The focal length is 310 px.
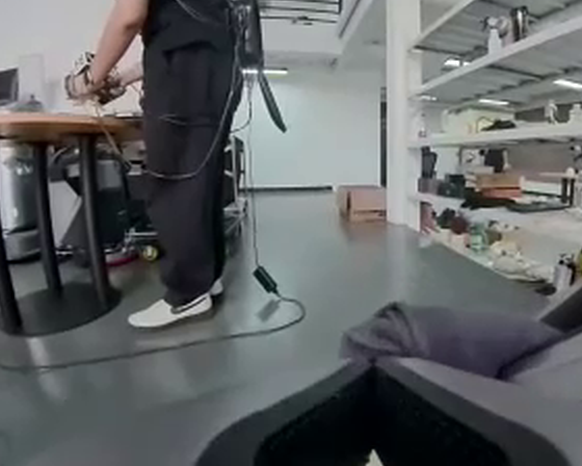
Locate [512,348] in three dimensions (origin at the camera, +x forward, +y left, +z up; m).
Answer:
(0.121, -0.101, -0.058)

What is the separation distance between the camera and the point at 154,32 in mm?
948

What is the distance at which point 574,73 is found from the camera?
48.34 inches

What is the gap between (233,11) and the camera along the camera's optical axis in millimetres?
1008

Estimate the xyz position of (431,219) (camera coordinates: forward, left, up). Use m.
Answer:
(2.667, -1.275, 0.112)

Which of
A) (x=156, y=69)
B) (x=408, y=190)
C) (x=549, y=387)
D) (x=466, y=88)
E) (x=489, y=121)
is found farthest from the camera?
(x=408, y=190)

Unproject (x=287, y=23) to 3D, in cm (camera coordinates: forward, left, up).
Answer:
(430.5, 17.6, 321.2)

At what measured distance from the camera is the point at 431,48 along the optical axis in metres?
2.211

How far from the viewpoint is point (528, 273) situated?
4.838ft

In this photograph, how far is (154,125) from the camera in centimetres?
101.1

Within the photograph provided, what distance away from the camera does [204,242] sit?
114.9 centimetres

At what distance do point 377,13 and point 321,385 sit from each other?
4.138m

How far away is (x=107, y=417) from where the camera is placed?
2.350 feet

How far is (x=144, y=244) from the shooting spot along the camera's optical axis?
1.874m

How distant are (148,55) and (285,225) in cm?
203.7

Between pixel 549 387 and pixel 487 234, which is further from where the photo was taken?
pixel 487 234

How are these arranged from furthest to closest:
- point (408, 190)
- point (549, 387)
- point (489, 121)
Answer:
point (408, 190) → point (489, 121) → point (549, 387)

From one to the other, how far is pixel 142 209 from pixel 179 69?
1.240m

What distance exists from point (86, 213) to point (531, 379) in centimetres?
153.8

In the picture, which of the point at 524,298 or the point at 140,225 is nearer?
the point at 524,298

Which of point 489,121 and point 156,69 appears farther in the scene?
point 489,121

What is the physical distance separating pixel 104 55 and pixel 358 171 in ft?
17.172

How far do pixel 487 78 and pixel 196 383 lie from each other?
87.67 inches
